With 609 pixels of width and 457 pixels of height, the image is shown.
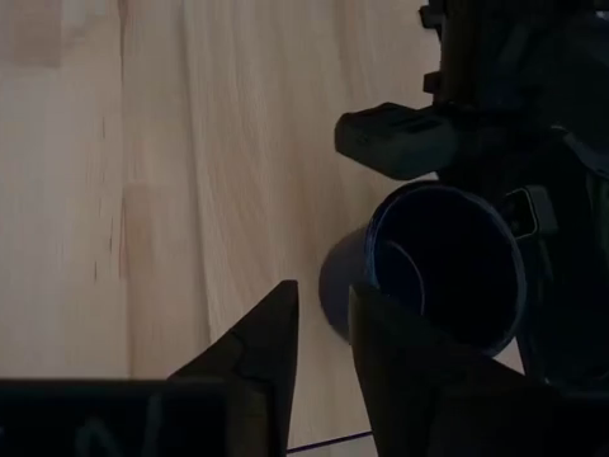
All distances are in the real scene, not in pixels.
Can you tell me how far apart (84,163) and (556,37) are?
31.2cm

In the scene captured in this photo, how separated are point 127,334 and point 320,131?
0.694ft

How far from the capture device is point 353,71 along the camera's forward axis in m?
0.359

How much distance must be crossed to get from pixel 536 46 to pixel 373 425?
0.631 ft

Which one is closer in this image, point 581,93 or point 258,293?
point 581,93

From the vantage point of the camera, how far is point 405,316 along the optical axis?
0.269 ft

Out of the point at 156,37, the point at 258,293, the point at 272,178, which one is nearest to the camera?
the point at 258,293

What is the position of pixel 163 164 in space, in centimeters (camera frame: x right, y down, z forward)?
(-11.5, -5.2, 33.0)

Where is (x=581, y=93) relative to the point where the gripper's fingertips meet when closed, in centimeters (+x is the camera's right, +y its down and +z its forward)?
(11.8, -8.1, 7.8)

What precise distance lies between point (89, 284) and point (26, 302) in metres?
0.041

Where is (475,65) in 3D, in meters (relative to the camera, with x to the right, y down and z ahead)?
(0.086, -0.083, 0.210)

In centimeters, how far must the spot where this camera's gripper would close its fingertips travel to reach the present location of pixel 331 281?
18.3

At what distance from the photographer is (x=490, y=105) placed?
215mm

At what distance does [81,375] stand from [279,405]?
25.7 cm

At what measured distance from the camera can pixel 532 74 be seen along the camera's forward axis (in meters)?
0.202

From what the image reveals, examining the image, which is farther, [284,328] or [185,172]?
[185,172]

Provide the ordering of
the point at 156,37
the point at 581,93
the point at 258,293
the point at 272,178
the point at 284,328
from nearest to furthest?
1. the point at 284,328
2. the point at 581,93
3. the point at 258,293
4. the point at 272,178
5. the point at 156,37

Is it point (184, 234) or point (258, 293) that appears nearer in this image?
point (258, 293)

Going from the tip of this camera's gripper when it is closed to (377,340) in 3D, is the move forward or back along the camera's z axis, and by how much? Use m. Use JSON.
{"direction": "back", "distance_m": 0.028}

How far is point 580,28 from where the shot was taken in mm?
185

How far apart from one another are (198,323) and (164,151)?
0.141m

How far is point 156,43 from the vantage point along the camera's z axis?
359 millimetres

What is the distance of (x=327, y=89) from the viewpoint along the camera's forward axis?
0.345m

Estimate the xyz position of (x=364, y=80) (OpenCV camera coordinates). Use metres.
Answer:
(0.052, -0.129, 0.361)

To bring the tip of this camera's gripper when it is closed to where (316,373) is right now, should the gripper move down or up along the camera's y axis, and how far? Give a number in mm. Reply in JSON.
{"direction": "down", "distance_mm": 78}

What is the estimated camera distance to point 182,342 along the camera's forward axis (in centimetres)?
29.6

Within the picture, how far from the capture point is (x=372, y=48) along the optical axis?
1.226ft
